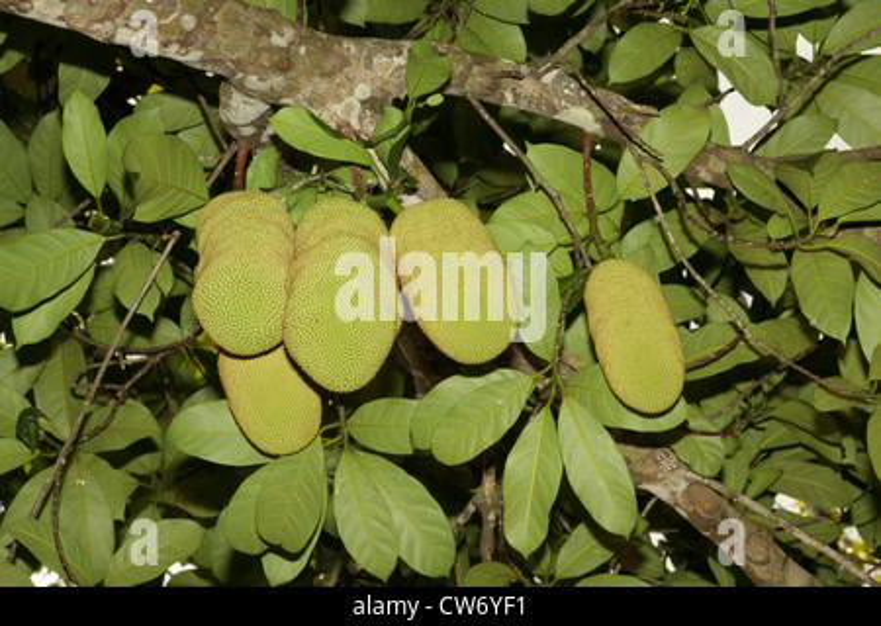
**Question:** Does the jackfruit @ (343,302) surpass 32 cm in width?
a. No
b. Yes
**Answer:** a. No

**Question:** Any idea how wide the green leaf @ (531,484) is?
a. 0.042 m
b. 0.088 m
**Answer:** b. 0.088 m

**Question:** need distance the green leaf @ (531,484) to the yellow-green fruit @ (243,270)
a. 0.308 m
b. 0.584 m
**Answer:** b. 0.584 m

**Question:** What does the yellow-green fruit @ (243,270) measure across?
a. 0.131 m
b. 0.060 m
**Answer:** a. 0.131 m

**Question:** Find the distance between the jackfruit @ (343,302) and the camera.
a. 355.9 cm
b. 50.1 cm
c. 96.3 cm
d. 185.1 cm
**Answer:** d. 185.1 cm

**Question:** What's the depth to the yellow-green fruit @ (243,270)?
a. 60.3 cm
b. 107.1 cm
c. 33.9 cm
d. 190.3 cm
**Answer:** d. 190.3 cm

